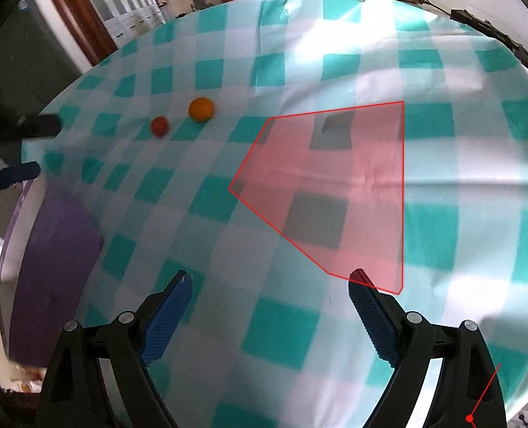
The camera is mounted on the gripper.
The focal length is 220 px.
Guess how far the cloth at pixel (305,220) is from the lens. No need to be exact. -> 206 millimeters from the camera.
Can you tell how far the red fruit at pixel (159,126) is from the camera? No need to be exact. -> That's 320 millimeters.
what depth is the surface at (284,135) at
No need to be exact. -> 262 millimeters, roughly.
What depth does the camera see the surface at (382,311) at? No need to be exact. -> 71 millimeters or so.
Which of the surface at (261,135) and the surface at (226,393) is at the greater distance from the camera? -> The surface at (261,135) is further away.
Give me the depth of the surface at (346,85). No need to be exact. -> Around 222 millimeters.
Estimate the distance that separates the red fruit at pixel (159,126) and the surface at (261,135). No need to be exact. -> It comes to 184 millimeters.
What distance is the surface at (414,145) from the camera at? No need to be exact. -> 151 millimeters, roughly.
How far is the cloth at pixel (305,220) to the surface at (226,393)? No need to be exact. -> Approximately 181 millimeters.
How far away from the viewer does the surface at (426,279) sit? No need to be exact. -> The depth is 145 millimeters.
